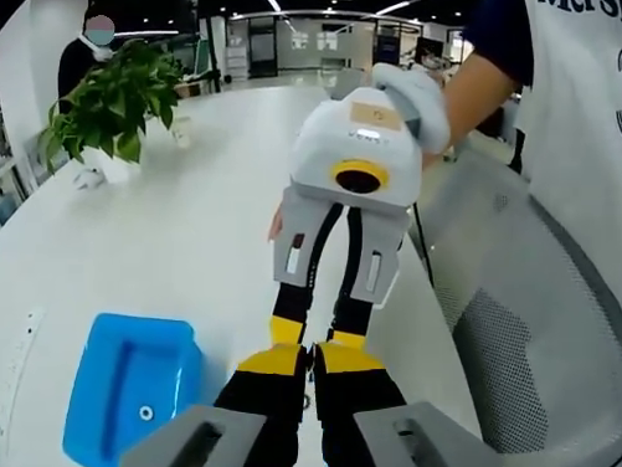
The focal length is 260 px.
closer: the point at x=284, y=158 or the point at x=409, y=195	The point at x=409, y=195.
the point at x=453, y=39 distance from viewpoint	4045 millimeters.
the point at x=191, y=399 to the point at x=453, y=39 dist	6850 millimeters.
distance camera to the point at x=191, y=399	184 millimeters.
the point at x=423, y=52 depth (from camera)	3668 millimeters.
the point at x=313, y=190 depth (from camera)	168 millimeters.
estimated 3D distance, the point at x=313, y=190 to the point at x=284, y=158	464 millimeters.
